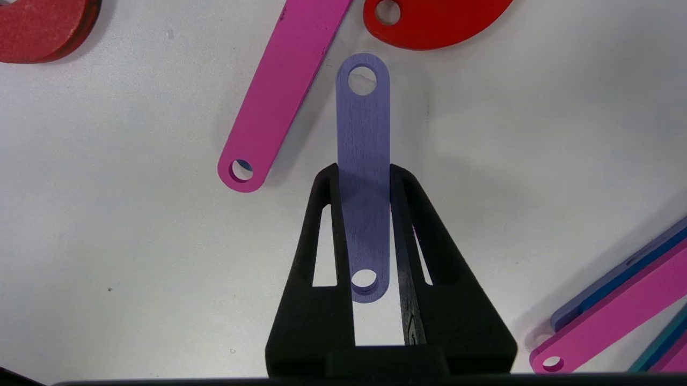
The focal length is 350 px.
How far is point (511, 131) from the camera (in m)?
0.139
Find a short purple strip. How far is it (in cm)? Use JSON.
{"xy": [364, 161], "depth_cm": 11.7}
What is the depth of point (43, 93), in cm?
14.3
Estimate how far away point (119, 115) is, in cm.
14.5
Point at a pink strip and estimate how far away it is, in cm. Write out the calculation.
Pixel: (279, 96)
Edge pixels: (253, 76), (304, 100)
Span in pixels = √((304 - 253)² + (100 - 76)²) = 56 px
Actual span ≈ 2.1 cm
Distance = focal length · actual span / span in pixels = 350 · 2.1 / 56 = 13.1 cm
